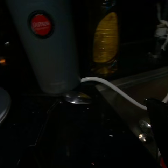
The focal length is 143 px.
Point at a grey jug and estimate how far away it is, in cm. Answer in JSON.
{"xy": [46, 45], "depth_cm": 26.9}
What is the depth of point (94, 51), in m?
0.39
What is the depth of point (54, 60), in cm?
29.1
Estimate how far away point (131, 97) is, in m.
0.43
